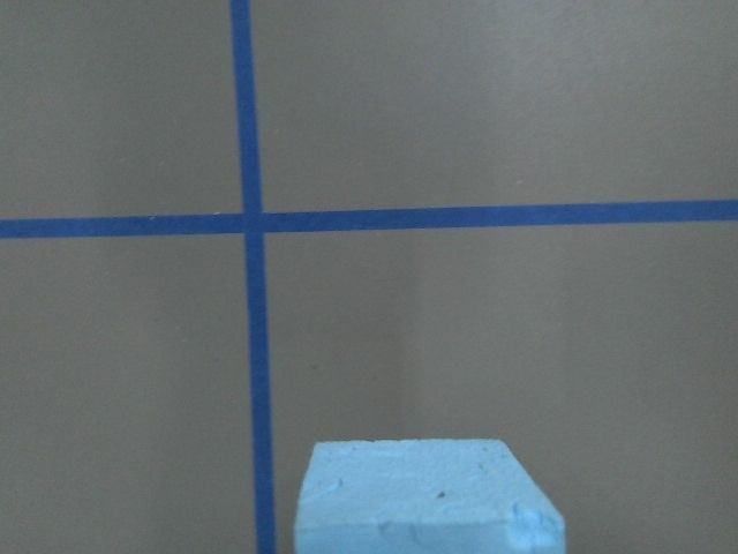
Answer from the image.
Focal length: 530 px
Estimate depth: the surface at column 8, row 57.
It's roughly 26.1 cm from the lens.
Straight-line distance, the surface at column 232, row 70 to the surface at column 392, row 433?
I'd say 19.2 cm.
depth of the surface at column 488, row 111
The depth is 25.2 cm.
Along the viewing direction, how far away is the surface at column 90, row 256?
I'd estimate 26.3 cm.
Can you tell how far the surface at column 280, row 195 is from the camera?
Looks like 25.7 cm.
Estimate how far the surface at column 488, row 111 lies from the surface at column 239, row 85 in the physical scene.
That's roughly 12.0 cm.
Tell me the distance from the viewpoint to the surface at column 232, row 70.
Somewhere near 25.7 cm.
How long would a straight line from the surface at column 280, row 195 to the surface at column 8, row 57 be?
Best guess: 15.2 cm.
